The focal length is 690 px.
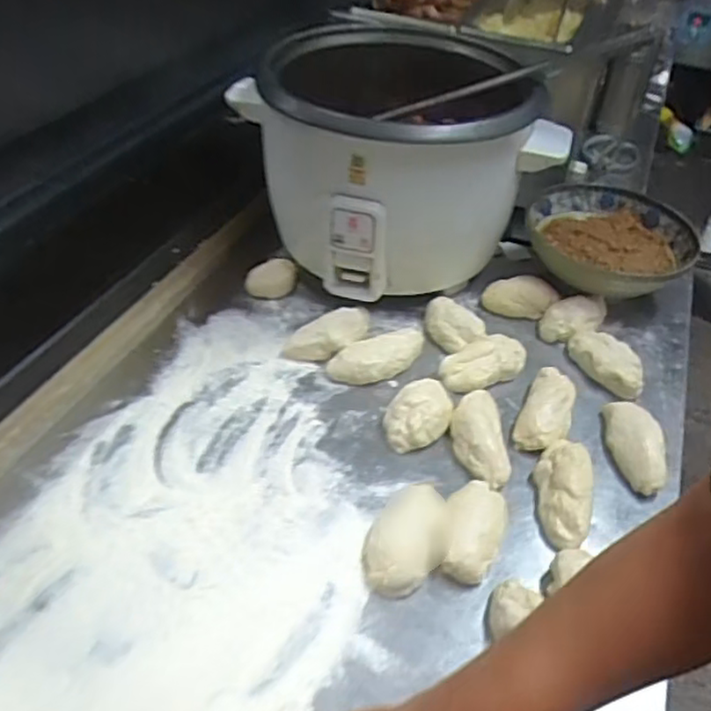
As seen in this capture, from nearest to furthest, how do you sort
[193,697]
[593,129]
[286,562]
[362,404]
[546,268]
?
[193,697] < [286,562] < [362,404] < [546,268] < [593,129]

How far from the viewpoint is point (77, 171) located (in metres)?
1.056

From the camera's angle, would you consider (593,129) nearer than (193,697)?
No

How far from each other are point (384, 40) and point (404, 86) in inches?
5.63

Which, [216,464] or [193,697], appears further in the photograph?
[216,464]

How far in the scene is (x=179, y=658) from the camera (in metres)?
0.519

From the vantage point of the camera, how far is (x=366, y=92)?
1.037m

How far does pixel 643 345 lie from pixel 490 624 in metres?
0.447

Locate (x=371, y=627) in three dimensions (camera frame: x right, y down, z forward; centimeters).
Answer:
(1.3, 21.7, 54.2)

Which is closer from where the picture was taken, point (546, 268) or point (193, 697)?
point (193, 697)

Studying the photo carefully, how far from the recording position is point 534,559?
1.976ft

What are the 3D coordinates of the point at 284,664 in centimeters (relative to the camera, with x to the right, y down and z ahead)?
(-5.3, 23.4, 51.7)

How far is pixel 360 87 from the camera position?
1.015 metres

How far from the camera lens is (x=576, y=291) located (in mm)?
859

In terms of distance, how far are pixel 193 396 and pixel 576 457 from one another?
1.311 ft

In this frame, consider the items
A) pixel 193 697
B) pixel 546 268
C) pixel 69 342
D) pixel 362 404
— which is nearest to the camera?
pixel 193 697

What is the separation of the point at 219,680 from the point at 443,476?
0.272 meters

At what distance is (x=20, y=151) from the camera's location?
1.032 meters

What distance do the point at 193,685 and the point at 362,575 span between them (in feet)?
0.506

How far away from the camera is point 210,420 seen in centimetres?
71.3

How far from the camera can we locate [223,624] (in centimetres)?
54.1

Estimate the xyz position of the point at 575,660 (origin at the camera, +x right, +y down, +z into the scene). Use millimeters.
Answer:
(118, 164, 359)

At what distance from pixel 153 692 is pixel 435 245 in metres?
0.543
